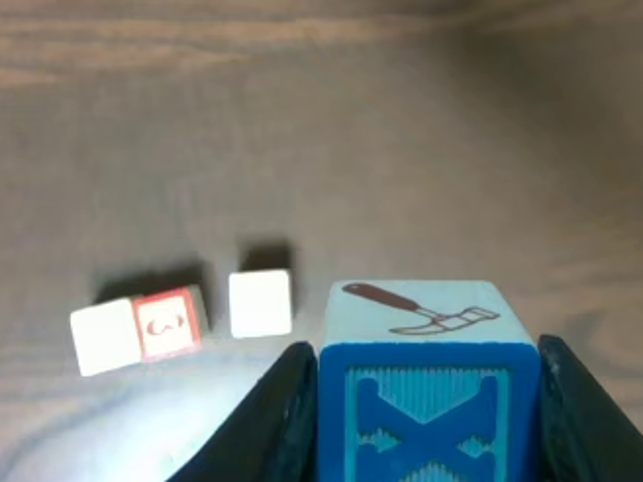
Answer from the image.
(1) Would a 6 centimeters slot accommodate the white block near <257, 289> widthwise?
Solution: Yes.
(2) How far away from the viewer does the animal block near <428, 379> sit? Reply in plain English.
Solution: 8.0 centimeters from the camera.
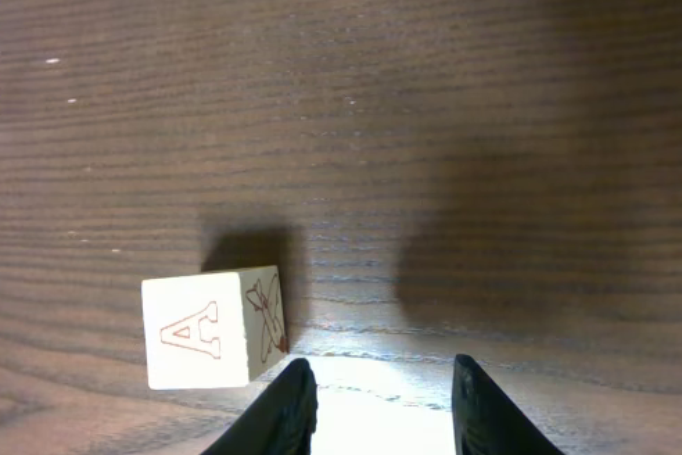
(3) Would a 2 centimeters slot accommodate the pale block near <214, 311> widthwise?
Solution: No.
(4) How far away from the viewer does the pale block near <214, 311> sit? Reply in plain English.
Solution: 11.8 centimeters from the camera.
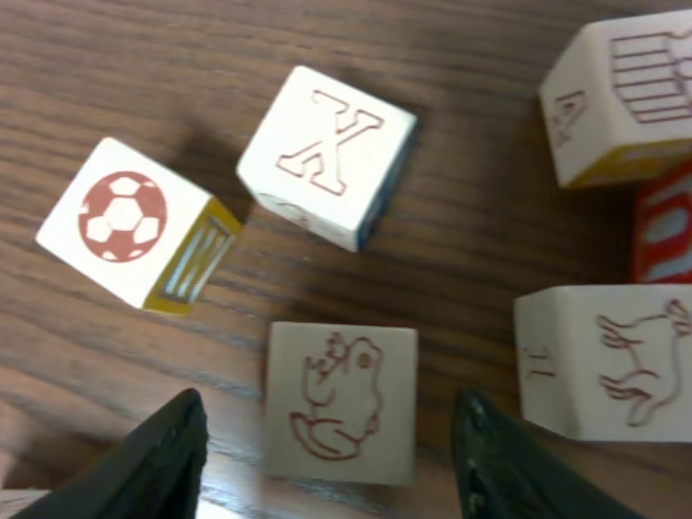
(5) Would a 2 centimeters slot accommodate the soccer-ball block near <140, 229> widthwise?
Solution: No.
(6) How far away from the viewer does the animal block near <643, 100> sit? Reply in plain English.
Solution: 10.0 centimeters from the camera.
